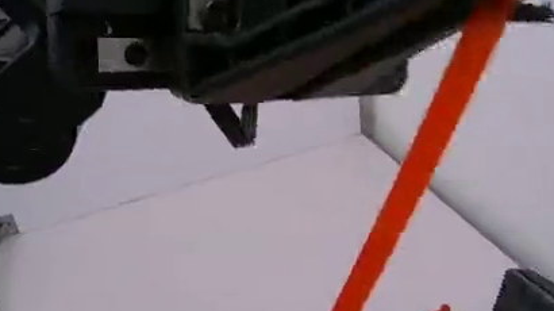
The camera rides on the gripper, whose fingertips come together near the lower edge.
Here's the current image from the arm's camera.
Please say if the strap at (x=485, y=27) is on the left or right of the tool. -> right
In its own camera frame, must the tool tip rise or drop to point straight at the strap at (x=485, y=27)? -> up
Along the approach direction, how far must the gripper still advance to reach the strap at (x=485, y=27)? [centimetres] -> roughly 0.6 centimetres
